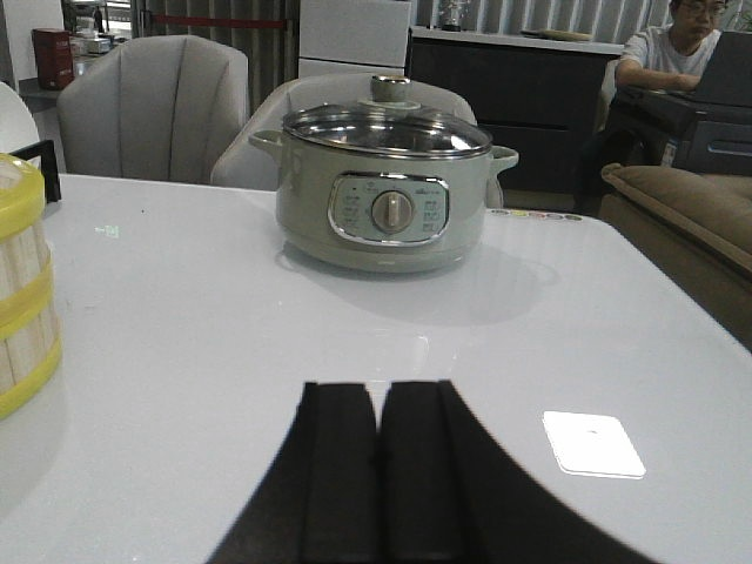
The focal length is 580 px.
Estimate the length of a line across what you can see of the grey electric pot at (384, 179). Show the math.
Real size ≈ 25.1 cm
Edges: (284, 118), (474, 244)
Size in the image = √((474 − 284)² + (244 − 118)²) = 228 px
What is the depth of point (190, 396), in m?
0.416
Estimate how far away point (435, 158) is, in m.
0.568
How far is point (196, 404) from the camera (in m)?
0.409
